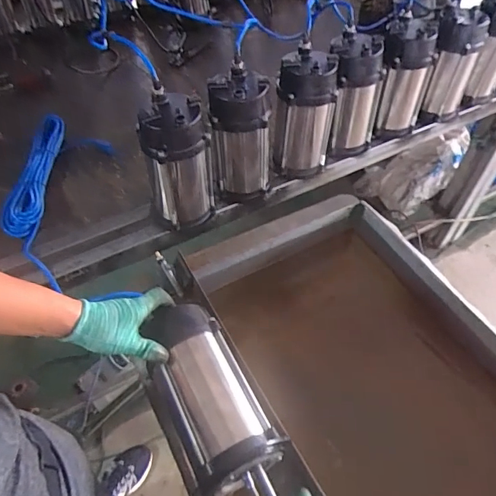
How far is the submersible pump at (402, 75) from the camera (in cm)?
108.1
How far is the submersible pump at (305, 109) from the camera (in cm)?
96.9
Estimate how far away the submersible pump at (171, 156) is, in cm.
85.7
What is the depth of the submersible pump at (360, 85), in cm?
102.9
